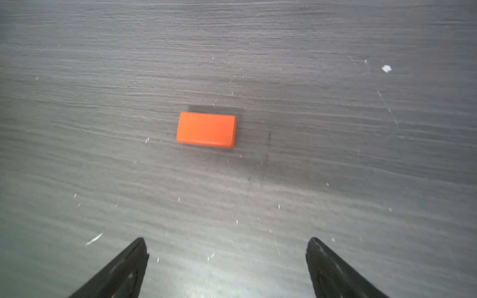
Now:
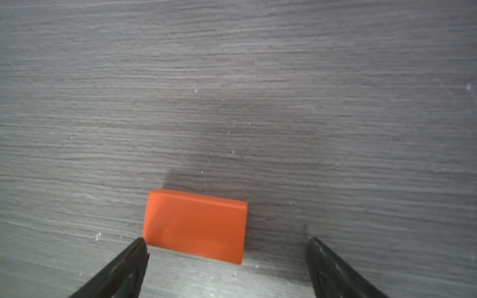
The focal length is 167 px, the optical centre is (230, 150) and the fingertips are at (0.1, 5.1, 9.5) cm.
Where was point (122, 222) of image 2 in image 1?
[162, 132]
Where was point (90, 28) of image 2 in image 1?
[150, 18]
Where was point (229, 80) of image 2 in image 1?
[233, 52]
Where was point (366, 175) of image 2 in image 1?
[306, 107]
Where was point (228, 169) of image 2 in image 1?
[228, 103]
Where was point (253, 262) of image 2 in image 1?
[239, 154]
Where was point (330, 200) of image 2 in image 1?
[285, 120]
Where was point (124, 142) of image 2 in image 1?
[167, 86]
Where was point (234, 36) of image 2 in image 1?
[238, 27]
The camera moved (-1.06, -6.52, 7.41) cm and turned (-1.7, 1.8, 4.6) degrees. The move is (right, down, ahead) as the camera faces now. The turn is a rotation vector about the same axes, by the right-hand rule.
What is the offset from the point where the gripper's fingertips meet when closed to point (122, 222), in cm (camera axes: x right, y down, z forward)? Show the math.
In image 1: (162, 132)
Lens distortion: small
Corrected for the turn = (162, 132) rotated by (1.7, -1.8, -4.6) degrees = (154, 133)
Parallax in y = 133 - 222 = -89 px
Pixels from centre = 133 - 150 = -17 px
Depth = (focal length × move down - pixels from centre × move ahead) / parallax = (167 × (-6.52) - (-17) × 7.41) / (-89) = (-1088.84 - (-125.97)) / (-89) = -962.87 / (-89) = 10.8 cm
Right of the camera ≈ -7.0 cm
Down from the camera ≈ 4.4 cm
Offset = (right, down, depth) - fingertips = (-7.0, 4.4, 10.8) - (0.1, 5.1, 9.5) = (-7.1, -0.7, 1.3) cm
Between the fingers? no
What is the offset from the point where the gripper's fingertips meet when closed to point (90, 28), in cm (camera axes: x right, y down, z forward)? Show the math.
In image 1: (150, 18)
Lens distortion: small
Corrected for the turn = (150, 18) rotated by (1.7, -1.8, -4.6) degrees = (130, 15)
Parallax in x = 130 - 90 = 40 px
Pixels from centre = 130 - 230 = -100 px
Depth = (focal length × move right - pixels from centre × move ahead) / parallax = (167 × (-1.06) - (-100) × 7.41) / 40 = (-177.02 - (-741)) / 40 = 563.98 / 40 = 14.1 cm
Right of the camera ≈ -11.8 cm
Down from the camera ≈ -9.6 cm
Offset = (right, down, depth) - fingertips = (-11.8, -9.6, 14.1) - (0.1, 5.1, 9.5) = (-11.9, -14.7, 4.6) cm
Between the fingers? no
